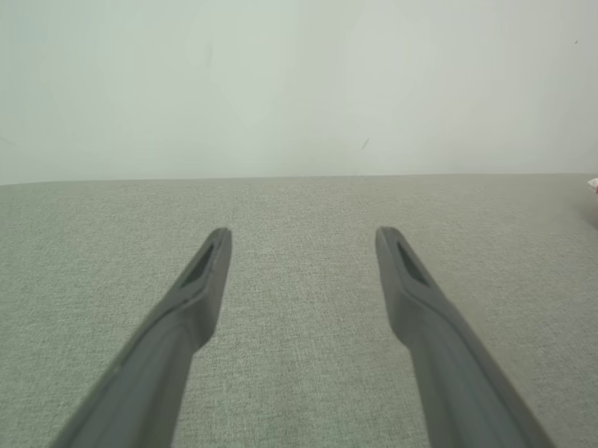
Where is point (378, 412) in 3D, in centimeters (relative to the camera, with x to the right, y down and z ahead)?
(4.6, 10.8, 20.1)

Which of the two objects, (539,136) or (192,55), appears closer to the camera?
(192,55)

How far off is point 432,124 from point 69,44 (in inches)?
23.82

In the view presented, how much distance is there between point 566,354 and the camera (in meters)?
0.243

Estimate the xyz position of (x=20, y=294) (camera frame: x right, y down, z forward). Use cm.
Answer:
(-20.5, 5.2, 25.5)

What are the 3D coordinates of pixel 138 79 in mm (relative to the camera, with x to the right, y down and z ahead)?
(-243, -221, 538)

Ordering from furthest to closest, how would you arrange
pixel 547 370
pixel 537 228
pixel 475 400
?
pixel 537 228 > pixel 547 370 > pixel 475 400

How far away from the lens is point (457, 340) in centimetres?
7.0

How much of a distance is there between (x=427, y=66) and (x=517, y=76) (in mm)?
188

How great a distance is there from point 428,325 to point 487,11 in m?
0.696

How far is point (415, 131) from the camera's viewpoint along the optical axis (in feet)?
2.182

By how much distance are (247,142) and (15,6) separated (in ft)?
1.207

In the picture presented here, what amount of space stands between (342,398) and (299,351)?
0.130 feet

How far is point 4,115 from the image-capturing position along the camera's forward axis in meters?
0.524

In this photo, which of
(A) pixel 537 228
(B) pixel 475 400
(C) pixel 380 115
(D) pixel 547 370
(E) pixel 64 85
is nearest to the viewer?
(B) pixel 475 400

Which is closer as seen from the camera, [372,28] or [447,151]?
[372,28]

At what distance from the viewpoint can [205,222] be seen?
34.8cm

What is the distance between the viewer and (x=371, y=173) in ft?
2.263

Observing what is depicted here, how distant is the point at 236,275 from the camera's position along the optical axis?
28.2cm

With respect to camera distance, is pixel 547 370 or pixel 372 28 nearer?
pixel 547 370

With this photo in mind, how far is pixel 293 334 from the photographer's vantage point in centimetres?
23.8

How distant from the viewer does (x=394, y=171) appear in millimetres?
698

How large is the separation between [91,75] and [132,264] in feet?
1.268
